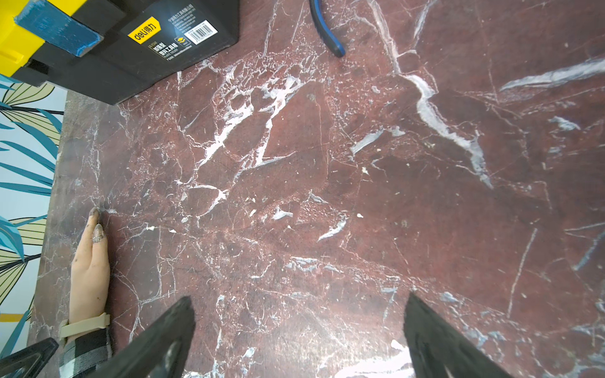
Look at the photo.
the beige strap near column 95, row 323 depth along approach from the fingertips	13 centimeters.
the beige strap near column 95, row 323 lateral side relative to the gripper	Left.
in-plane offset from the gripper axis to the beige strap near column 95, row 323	30 centimeters to the left, then 22 centimeters down.
